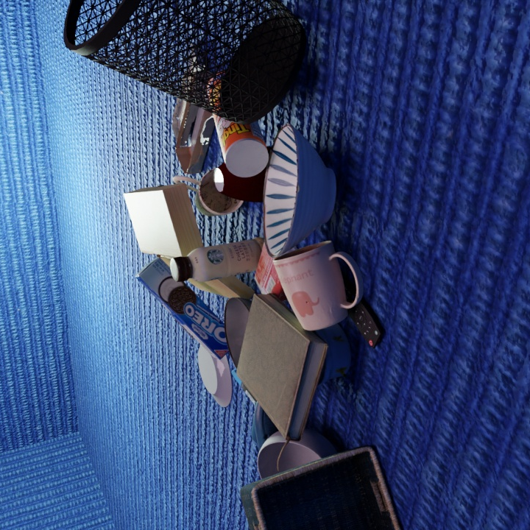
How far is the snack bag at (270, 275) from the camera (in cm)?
106.7
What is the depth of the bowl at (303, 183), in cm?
89.8
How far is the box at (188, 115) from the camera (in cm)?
128.1
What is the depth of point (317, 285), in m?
0.848
